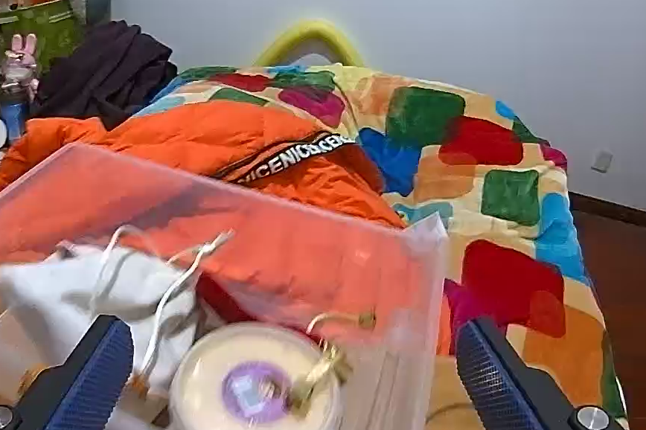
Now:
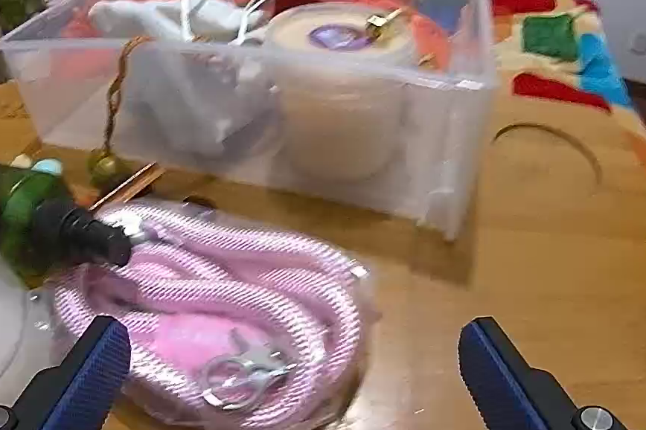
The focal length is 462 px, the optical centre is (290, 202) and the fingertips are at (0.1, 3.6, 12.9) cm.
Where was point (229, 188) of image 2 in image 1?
out of view
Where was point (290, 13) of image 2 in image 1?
[207, 339]
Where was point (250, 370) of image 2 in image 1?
out of view
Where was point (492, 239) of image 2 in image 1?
out of view
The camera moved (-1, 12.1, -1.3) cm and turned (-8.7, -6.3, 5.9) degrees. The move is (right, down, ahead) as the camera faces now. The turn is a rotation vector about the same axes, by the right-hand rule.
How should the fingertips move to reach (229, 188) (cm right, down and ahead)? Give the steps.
Match in image 1: out of view, so can't triangulate
Depth by eye ≈ 22.5 cm
Right of the camera = (x − centre x) × depth / focal length = (229 − 290) × 22.5 / 462 = -3.0 cm
Down from the camera = (y − centre y) × depth / focal length = (188 − 202) × 22.5 / 462 = -0.7 cm
Offset = (right, down, depth) − fingertips = (-3.0, -0.7, 22.5) − (0.1, 3.6, 12.9) = (-3.1, -4.3, 9.6) cm
Would the fingertips close on that exact spot? no
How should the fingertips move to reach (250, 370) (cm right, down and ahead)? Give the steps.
Match in image 1: out of view, so can't triangulate
Depth by eye ≈ 12.9 cm
Right of the camera ≈ -1.2 cm
Down from the camera ≈ 4.9 cm
Offset = (right, down, depth) − fingertips = (-1.2, 4.9, 12.9) − (0.1, 3.6, 12.9) = (-1.3, 1.3, 0.0) cm
Would the fingertips close on that exact spot? maybe
